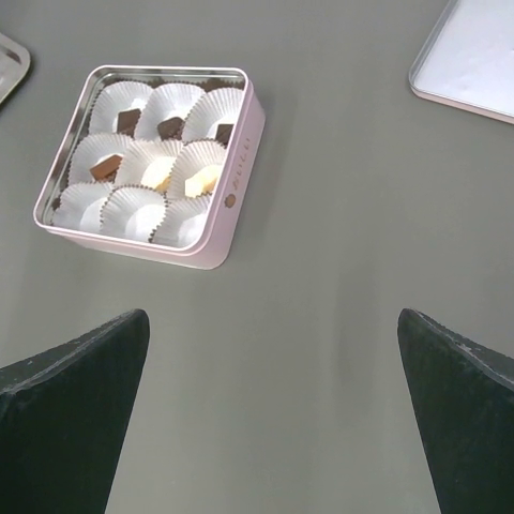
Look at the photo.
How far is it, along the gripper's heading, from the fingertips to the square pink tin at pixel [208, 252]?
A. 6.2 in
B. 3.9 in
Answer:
A
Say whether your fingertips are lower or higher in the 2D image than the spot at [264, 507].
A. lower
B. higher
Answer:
B
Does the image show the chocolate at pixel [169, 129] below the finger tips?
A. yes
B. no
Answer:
B
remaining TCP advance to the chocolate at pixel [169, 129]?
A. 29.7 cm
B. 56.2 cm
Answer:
A
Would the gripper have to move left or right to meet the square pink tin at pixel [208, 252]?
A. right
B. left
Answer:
B
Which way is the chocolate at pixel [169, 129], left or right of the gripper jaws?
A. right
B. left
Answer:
B
